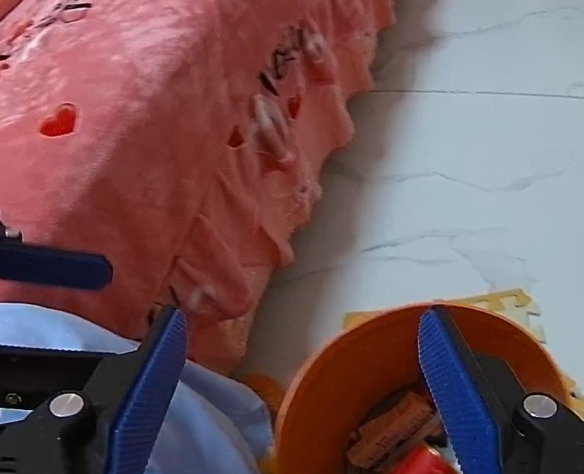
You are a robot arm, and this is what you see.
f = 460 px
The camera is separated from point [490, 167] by 82.2cm.
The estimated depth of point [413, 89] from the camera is 101.0cm.
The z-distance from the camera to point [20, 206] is 37.5cm.
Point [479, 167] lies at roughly 83.3cm from the camera.
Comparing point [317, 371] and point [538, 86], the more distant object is point [538, 86].
